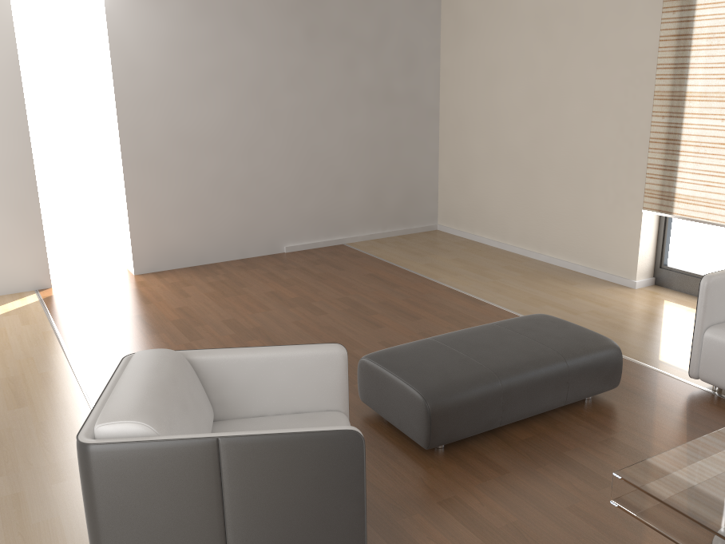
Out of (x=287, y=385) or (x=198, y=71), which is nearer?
(x=287, y=385)

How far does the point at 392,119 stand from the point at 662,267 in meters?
3.08

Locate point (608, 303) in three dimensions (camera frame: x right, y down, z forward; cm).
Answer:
(188, 24, 545)

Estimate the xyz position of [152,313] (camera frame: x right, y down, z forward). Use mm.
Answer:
(-1599, 317, 5371)

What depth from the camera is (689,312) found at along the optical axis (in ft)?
17.1

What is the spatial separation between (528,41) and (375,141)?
181 centimetres

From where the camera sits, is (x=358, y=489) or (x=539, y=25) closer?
(x=358, y=489)

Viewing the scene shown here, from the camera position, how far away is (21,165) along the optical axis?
5.73 meters

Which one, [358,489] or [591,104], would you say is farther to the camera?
[591,104]

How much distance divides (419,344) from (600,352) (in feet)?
3.11

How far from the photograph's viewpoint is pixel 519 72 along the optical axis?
6.58m

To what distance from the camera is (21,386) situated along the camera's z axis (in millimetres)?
4137

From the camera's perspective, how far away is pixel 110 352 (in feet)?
15.2

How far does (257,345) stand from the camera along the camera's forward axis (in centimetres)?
471

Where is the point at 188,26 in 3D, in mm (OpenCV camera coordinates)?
(-1512, -2133, 6156)

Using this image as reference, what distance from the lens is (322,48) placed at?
6838 millimetres

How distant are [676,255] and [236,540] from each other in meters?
4.61

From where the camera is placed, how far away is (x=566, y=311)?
5.29 meters

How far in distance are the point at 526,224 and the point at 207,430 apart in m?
4.75

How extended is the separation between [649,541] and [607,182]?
12.3 feet

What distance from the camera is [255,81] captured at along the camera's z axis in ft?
21.6

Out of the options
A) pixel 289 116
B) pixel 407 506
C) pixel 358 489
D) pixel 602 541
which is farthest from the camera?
pixel 289 116

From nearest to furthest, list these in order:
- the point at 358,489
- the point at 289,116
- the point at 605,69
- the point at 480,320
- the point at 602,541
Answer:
the point at 358,489
the point at 602,541
the point at 480,320
the point at 605,69
the point at 289,116
